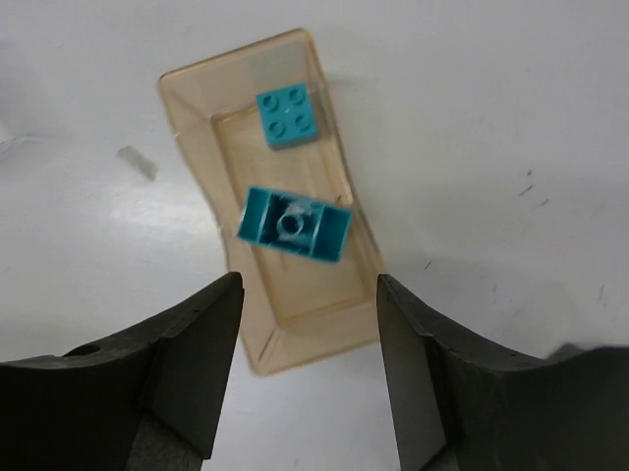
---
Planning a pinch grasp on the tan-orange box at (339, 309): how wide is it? 91 mm
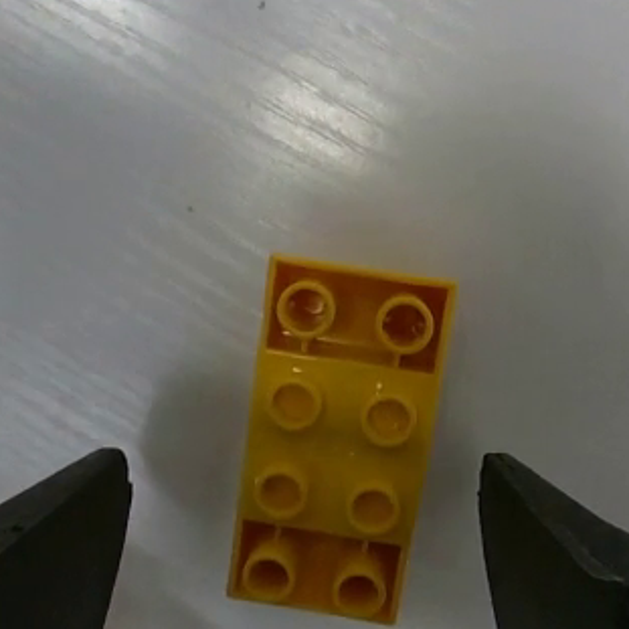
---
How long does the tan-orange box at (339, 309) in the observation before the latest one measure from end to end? 174 mm
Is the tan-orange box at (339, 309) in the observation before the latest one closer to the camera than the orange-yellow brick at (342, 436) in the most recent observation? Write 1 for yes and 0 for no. 0
